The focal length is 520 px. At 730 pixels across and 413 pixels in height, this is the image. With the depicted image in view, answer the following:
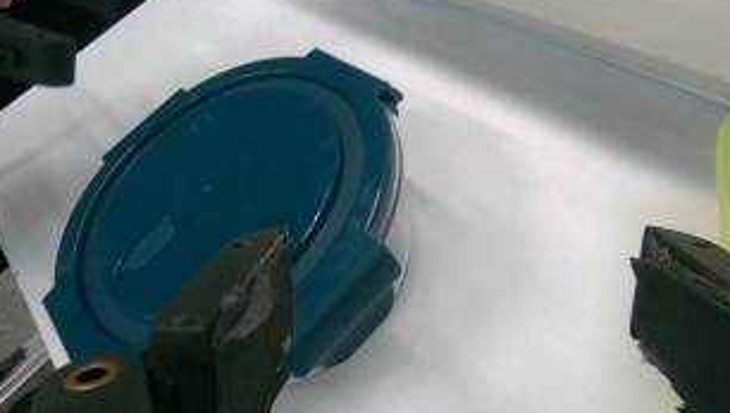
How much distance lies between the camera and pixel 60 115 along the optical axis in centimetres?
43.1

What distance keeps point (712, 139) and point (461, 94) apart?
0.416 ft

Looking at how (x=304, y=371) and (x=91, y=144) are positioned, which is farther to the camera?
(x=91, y=144)

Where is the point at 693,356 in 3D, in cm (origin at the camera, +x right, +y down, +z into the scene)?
(5.4, 2.5, 7.9)

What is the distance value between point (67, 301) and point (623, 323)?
212 millimetres

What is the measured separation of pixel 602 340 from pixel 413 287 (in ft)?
0.271

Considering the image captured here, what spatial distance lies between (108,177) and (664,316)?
225 millimetres

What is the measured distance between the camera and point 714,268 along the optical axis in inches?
3.03

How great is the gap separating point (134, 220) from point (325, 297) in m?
0.101

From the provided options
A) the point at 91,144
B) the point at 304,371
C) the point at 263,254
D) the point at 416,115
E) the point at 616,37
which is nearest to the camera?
the point at 263,254

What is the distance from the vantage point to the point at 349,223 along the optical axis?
17.3 centimetres

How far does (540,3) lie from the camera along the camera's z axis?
281mm

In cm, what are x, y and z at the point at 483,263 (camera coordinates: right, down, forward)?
(5.2, 2.5, 22.5)

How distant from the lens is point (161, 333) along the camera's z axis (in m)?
0.070

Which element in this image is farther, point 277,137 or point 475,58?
point 475,58

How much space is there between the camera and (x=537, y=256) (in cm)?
21.7

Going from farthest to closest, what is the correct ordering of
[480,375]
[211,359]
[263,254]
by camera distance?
[480,375], [263,254], [211,359]

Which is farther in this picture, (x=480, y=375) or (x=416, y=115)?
(x=416, y=115)

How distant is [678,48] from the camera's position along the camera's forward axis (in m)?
0.230

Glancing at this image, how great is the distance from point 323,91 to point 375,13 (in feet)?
0.538

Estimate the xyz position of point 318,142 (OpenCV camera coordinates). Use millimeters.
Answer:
(-17, -24, 199)

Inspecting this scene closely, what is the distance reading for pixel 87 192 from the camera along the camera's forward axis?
9.39 inches

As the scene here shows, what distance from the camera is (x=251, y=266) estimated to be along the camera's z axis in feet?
0.287
